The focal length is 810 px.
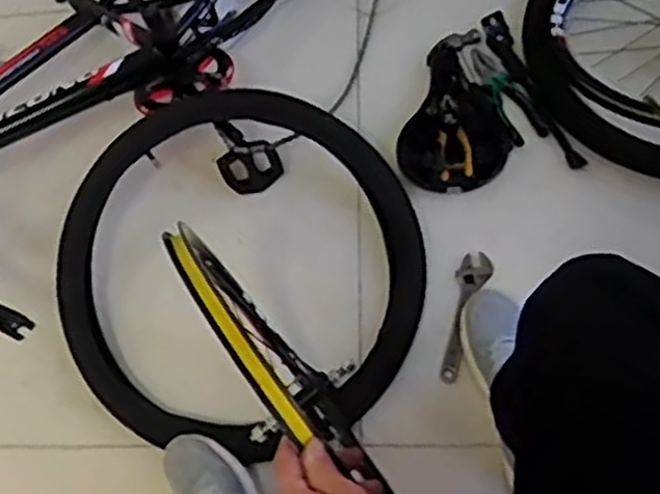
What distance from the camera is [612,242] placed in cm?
121.4

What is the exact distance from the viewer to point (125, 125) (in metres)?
1.28

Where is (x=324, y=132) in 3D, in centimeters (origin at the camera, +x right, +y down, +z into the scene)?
(-0.8, -17.0, 119.5)

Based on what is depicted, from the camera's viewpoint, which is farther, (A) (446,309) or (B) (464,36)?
(B) (464,36)

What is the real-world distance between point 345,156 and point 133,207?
0.33 meters

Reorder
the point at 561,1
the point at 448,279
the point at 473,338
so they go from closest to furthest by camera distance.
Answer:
the point at 473,338 → the point at 448,279 → the point at 561,1

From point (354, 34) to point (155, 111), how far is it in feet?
1.21

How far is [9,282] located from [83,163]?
224 millimetres

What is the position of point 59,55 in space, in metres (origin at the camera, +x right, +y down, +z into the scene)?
(-0.438, -0.311, 1.292)

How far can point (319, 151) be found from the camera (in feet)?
4.12

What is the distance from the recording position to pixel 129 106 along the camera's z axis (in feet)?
4.17

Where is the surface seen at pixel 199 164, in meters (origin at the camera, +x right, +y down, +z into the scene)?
(-0.201, -0.127, 1.235)

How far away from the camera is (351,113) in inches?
51.50

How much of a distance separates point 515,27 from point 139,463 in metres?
0.88

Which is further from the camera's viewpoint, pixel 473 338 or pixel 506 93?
pixel 506 93

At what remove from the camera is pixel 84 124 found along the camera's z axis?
4.217 ft

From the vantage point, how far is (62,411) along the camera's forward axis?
46.16 inches

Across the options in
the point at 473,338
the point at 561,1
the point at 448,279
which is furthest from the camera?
the point at 561,1

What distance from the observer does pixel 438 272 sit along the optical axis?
1.23m

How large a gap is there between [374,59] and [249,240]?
0.36m

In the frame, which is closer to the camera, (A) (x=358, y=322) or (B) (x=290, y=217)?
(A) (x=358, y=322)

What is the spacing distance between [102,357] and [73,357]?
4.2 cm

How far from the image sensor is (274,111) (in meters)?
1.20
